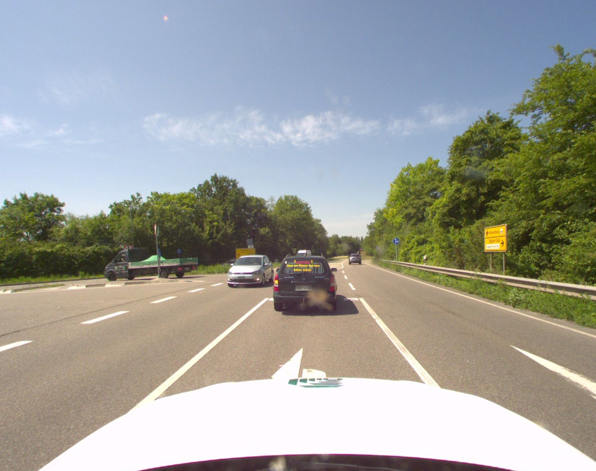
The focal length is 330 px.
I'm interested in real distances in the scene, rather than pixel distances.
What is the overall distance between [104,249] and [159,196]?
15.3 meters

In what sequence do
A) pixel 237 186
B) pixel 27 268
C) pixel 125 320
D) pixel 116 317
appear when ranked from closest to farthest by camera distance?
pixel 125 320 → pixel 116 317 → pixel 27 268 → pixel 237 186

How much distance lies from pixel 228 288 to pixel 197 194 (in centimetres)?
4484

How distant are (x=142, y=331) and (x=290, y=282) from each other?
333 centimetres

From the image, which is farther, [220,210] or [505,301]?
[220,210]

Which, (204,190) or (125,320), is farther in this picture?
(204,190)

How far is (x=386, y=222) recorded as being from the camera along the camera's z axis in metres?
52.6

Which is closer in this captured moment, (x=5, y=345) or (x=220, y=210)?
(x=5, y=345)

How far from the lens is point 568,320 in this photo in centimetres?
686

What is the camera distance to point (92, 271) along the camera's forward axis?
3675cm

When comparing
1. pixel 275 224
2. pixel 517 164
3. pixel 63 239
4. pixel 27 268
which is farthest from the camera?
pixel 275 224

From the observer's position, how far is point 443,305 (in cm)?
905

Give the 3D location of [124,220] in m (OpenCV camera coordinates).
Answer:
(-21.49, -1.82, 42.73)

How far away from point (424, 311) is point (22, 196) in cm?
5009

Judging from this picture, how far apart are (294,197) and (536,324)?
243ft

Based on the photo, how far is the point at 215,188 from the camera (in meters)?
58.0

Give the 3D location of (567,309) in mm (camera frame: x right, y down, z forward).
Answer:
(5878, 1577, 6966)

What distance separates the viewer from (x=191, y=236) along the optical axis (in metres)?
44.1

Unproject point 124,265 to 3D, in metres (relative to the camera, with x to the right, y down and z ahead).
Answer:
(-12.45, 2.20, 24.59)

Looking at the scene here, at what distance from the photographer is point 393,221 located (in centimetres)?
4403

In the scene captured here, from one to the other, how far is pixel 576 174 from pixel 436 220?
45.9 ft

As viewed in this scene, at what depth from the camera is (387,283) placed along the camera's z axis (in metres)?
16.0

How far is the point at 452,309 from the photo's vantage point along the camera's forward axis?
8483 millimetres
